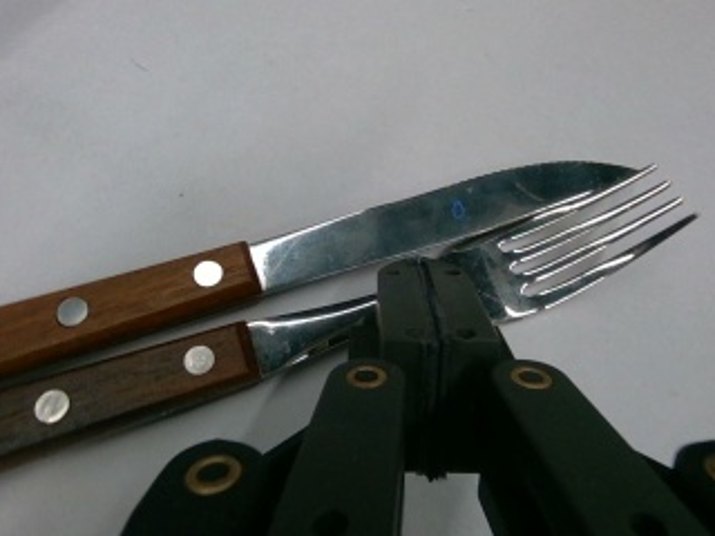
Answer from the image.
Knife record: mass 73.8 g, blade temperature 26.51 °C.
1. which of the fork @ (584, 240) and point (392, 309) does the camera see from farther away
The fork @ (584, 240)
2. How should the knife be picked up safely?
By its wooden handle
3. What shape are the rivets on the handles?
Round, flat discs
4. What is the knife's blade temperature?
The knife's blade temperature is 26.51 °C.
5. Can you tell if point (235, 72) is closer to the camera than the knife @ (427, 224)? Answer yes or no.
No
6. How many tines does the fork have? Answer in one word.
Four
